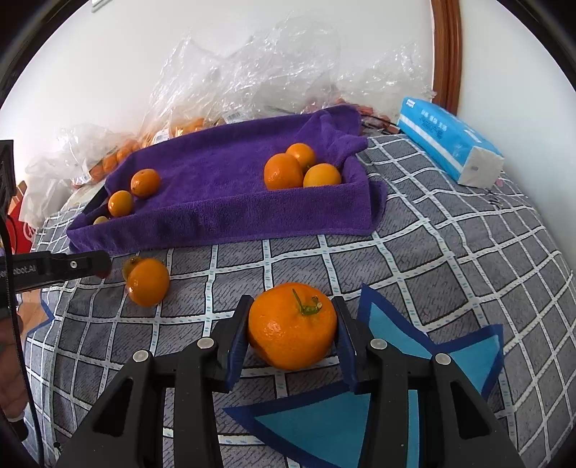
[request] For this photo, is the stemmed mandarin near (292, 325) or the blue tissue pack near (446, 143) closer to the camera? Use a full sentence.
[reply] Of the stemmed mandarin near (292, 325) and the blue tissue pack near (446, 143), the shallower in depth is the stemmed mandarin.
[request] For the stemmed mandarin near (292, 325), is its width over 20 mm?
[reply] Yes
